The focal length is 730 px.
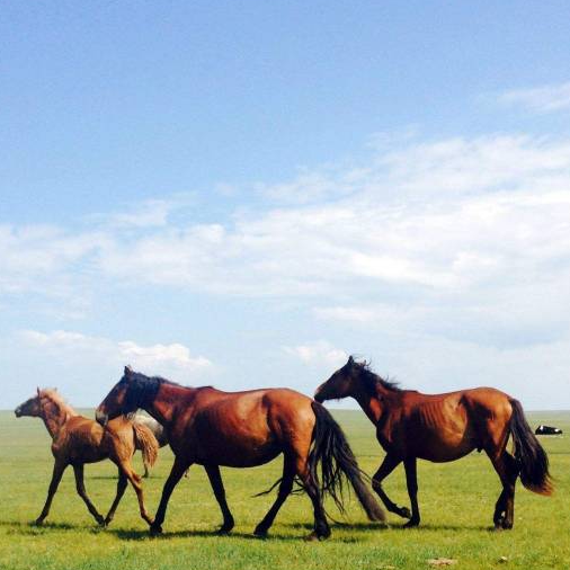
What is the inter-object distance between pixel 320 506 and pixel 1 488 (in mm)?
15780

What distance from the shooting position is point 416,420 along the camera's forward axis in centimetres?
1407

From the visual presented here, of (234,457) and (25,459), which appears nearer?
(234,457)

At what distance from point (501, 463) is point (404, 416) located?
1.97 meters

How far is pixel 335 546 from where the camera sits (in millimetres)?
11667

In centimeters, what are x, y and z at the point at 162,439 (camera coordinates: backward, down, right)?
(-2627, 560, -440)

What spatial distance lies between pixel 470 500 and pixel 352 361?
592 cm

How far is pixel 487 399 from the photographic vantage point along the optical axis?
1370 centimetres

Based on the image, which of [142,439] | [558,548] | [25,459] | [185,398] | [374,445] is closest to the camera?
[558,548]

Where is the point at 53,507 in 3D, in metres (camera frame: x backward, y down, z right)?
(-18.53, 5.69, -5.91)

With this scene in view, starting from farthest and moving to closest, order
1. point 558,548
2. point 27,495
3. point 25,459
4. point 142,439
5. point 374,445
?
1. point 374,445
2. point 25,459
3. point 27,495
4. point 142,439
5. point 558,548

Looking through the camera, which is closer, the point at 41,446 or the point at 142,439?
the point at 142,439

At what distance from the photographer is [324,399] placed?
15223 mm

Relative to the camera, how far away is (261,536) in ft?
41.5

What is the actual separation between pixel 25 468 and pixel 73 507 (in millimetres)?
17528

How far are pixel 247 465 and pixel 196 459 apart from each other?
3.41 feet

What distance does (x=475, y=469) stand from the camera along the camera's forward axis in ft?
94.3

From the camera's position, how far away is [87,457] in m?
15.6

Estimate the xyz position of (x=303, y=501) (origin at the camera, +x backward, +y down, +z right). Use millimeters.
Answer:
(-18573, 5548, 475)

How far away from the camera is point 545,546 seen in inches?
454

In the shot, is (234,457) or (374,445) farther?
(374,445)

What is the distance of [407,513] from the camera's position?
1396cm

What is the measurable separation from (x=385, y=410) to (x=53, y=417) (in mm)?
7589
